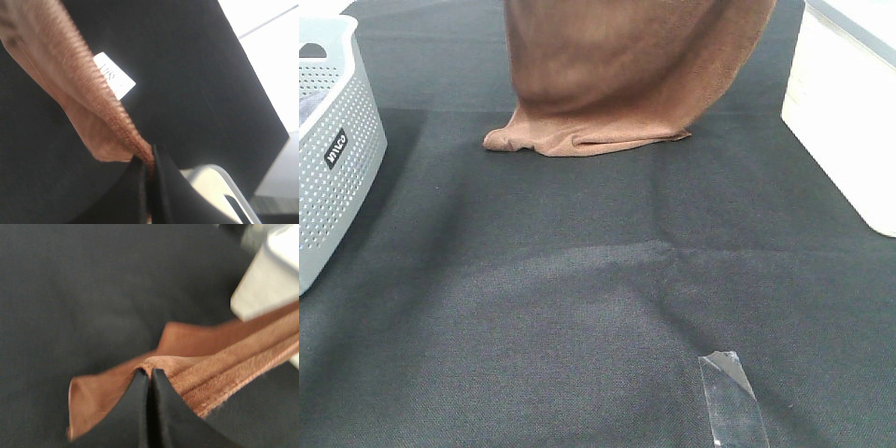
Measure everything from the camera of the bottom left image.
Operator: Along the viewing direction, how far away is the surface at (69, 438)? Tell me briefly.
Robot: 16.0 inches, roughly.
Operator: How far off is the surface at (148, 245) from whoever took this picture? Tell me briefly.
Robot: Somewhere near 29.2 inches.
Operator: Range to the surface at (247, 258)? Tell me briefly.
Robot: I'd say 30.7 inches.
Operator: How far is the surface at (135, 273) from me, looking through this camera? Tell me briefly.
Robot: Around 25.9 inches.
Operator: How far is the surface at (95, 348) from where the picture was taken? Tell me briefly.
Robot: Around 20.1 inches.
Operator: Give an estimate of the distance between the surface at (135, 273) and the surface at (220, 262). Tell me briefly.
Robot: 11.3 inches or so.
Operator: The surface at (153, 348) and the surface at (220, 262): how much farther off is the second one? Tell me briefly.
Robot: About 8.4 inches further away.
